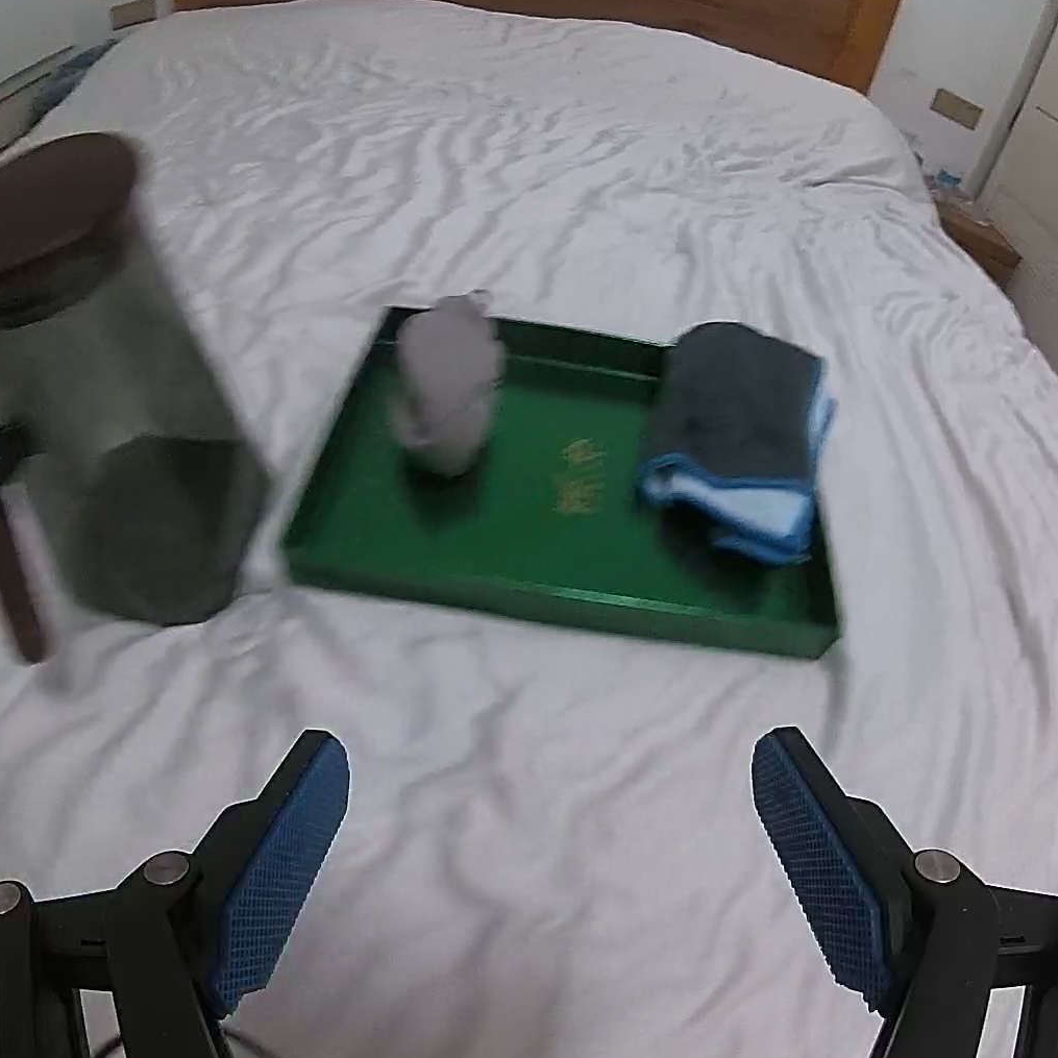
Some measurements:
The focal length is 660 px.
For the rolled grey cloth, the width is 5.5 cm.
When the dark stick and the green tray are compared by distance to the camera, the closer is the dark stick.
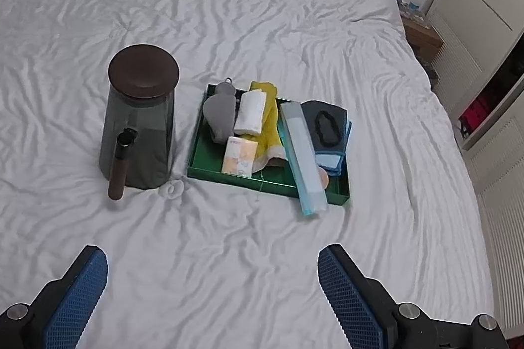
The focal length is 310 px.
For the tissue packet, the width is 5.3 cm.
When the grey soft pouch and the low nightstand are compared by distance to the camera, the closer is the grey soft pouch.
